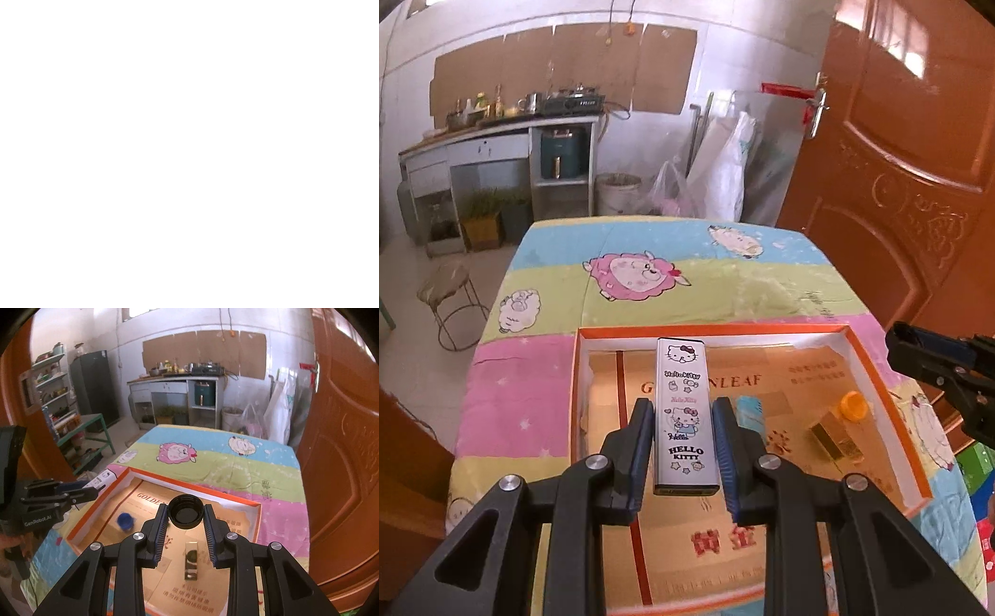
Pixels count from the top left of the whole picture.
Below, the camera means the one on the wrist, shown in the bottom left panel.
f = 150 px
Input: distance from camera to the spot at x=67, y=475? Report lengths in millimeters.
Output: 280
Input: Assess if the spot at x=104, y=455 is at a larger distance from the camera than the spot at x=112, y=398. Yes or no?
Output: no
Input: Which is the closer of the two, the black cap at pixel x=185, y=515 or the spot at x=77, y=451?
Output: black cap at pixel x=185, y=515
Input: Estimate the distance between the camera and the spot at x=311, y=470. Report lengths in millimeters.
Output: 572
Input: Determine whether the spot at x=143, y=352 is positioned farther from the camera than the spot at x=307, y=470. Yes or no?
Output: yes
Input: How far apart are the black cap at pixel x=185, y=515 and the spot at x=112, y=398 in real space, point to point? Report lengths in millimeters.
Output: 2929
